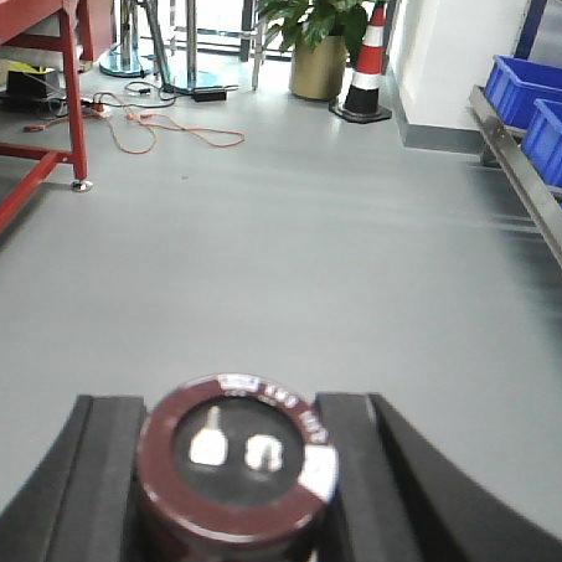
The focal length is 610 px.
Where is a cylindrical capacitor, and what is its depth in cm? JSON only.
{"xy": [237, 465], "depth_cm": 9.7}
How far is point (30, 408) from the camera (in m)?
1.479
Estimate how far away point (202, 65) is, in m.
3.479
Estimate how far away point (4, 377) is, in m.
1.553
